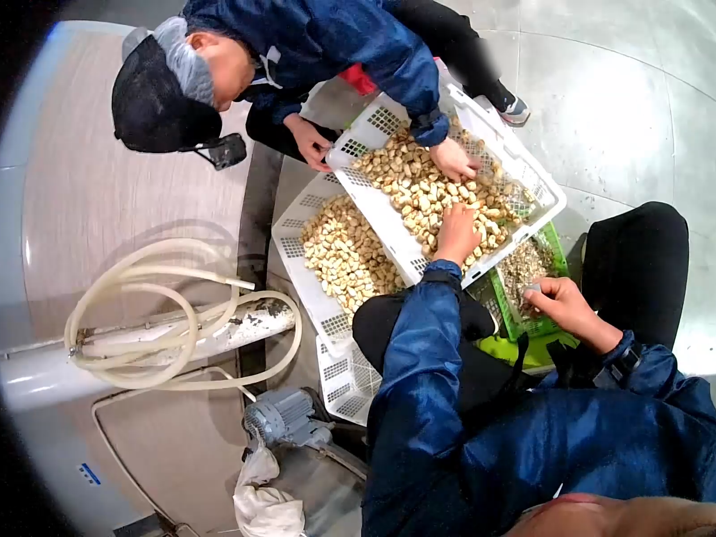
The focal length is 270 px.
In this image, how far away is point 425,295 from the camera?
0.406 m

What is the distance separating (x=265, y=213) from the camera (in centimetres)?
146.9

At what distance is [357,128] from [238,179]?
3.027ft

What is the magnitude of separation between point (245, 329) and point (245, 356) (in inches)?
30.09

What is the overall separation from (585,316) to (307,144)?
0.667 meters

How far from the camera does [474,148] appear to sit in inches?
24.26

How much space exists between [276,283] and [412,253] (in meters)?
0.964

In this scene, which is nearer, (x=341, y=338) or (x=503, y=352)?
(x=503, y=352)

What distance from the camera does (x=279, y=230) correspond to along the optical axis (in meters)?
0.946

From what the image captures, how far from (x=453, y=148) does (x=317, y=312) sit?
0.629 m

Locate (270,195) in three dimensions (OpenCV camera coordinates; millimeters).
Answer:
(-495, -396, 1432)

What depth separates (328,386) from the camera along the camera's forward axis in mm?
1060

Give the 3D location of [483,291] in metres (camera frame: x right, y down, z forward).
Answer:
(0.402, 0.075, 0.815)

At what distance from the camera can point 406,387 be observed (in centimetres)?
32.3

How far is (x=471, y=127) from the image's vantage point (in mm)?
591

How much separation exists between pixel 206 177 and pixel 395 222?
40.65 inches

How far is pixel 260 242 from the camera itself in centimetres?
149.8

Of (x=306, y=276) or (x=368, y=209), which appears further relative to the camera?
(x=306, y=276)

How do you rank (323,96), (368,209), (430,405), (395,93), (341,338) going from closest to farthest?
(430,405) → (395,93) → (368,209) → (341,338) → (323,96)

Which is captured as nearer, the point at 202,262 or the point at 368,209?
the point at 368,209

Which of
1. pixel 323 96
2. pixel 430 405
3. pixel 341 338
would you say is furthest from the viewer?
pixel 323 96

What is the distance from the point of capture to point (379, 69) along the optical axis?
0.398m

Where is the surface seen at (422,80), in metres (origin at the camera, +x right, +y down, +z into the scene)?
(0.109, -0.359, 0.421)
